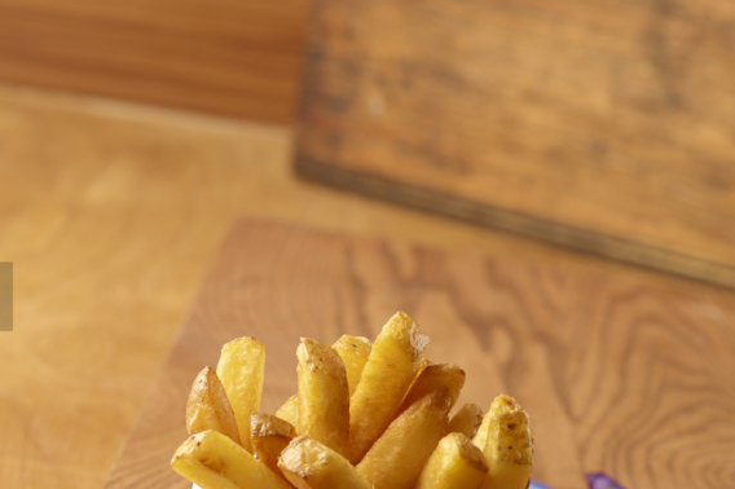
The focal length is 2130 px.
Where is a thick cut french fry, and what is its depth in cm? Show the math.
Pixel: (383, 382)
Edges: (352, 461), (409, 315)
Size in pixels = √((409 - 352)² + (461 - 315)²) = 157 px
Real size ≈ 4.8 cm
Distance from the camera = focal length · real size / size in pixels = 2130 · 4.8 / 157 = 65.1 cm
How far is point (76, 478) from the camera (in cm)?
85.7
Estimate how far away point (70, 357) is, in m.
0.989
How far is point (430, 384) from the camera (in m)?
0.660
